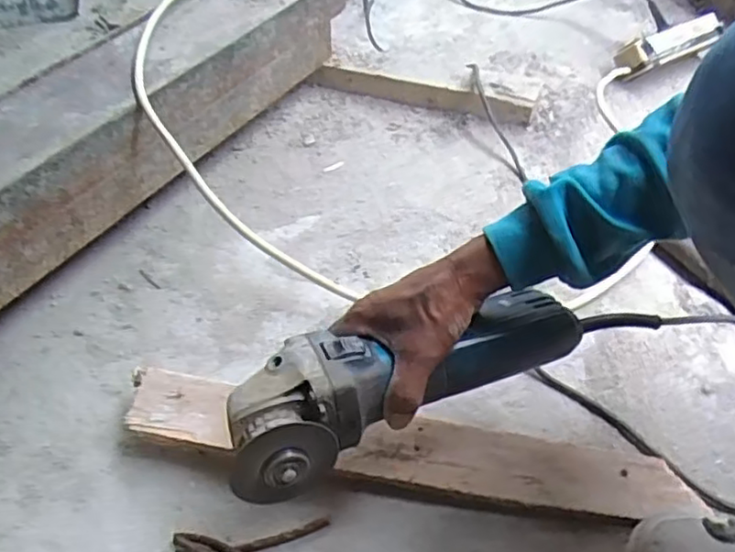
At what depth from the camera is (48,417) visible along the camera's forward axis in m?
0.57

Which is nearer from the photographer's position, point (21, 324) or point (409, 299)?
point (409, 299)

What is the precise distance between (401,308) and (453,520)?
0.617 feet

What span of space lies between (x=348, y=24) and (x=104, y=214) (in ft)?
1.82

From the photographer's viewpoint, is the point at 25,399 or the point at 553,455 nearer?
the point at 553,455

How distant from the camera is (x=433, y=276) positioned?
44.1 cm

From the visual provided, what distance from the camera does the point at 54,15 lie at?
1.05 m

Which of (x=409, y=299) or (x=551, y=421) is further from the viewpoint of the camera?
(x=551, y=421)

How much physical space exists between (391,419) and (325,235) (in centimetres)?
32.6

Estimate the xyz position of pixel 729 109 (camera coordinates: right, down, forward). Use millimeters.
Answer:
(128, -59, 232)

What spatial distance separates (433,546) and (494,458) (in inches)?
3.26

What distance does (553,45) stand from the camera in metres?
1.00

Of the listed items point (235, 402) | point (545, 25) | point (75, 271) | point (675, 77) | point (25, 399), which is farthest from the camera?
point (545, 25)

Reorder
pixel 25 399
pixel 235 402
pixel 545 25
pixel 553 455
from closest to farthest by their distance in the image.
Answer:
pixel 235 402 < pixel 553 455 < pixel 25 399 < pixel 545 25

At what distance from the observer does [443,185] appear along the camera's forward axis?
0.79 metres

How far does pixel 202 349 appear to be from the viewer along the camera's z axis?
24.48 inches

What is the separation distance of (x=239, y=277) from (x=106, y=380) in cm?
16.7

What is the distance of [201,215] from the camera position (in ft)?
2.47

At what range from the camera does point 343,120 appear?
34.62 inches

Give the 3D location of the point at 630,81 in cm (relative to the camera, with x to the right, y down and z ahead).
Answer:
(36.1, -26.7, 89.9)

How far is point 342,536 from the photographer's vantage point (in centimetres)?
50.5

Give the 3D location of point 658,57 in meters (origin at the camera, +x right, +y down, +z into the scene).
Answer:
(0.398, -0.299, 0.895)

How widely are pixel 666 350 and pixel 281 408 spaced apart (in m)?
0.39
